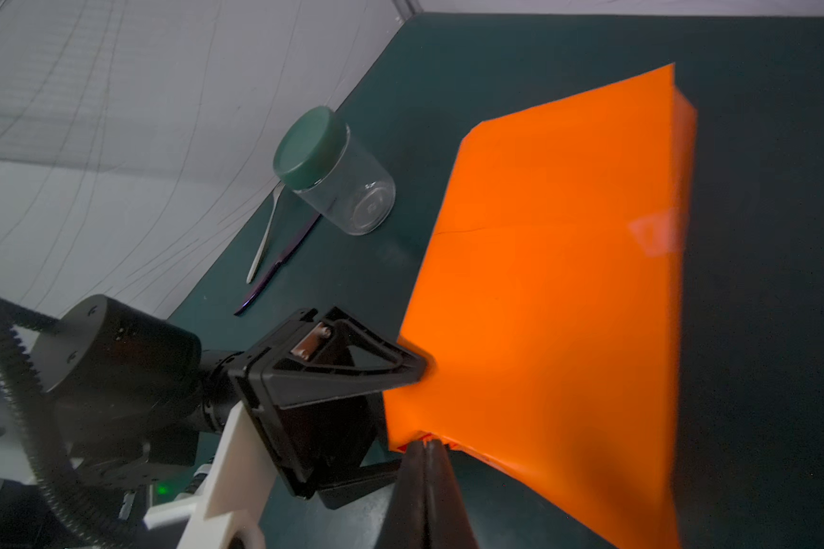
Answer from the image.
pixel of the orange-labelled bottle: not visible
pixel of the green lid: (309, 149)
